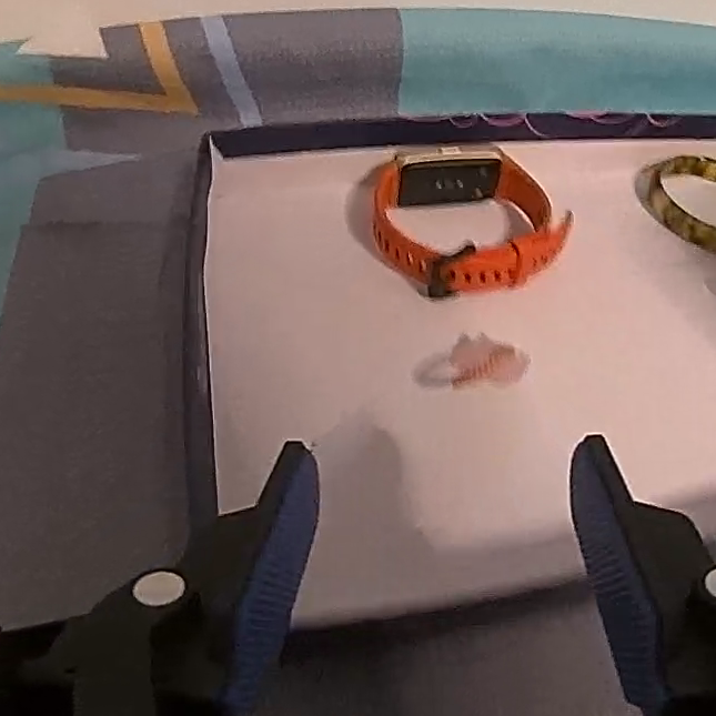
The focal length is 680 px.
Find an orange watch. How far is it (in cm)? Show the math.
Location: (451, 175)
Edge pixels: (373, 231), (553, 211)
Size in the image = √((553 - 373)² + (231 - 211)²) = 181 px
True size ≈ 6.8 cm
Distance = focal length · true size / size in the image = 680 · 6.8 / 181 = 25.5 cm
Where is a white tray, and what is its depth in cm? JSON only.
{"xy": [439, 486], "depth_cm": 18.1}
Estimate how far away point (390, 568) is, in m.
0.163
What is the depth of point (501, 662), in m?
0.149
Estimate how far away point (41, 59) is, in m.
0.267
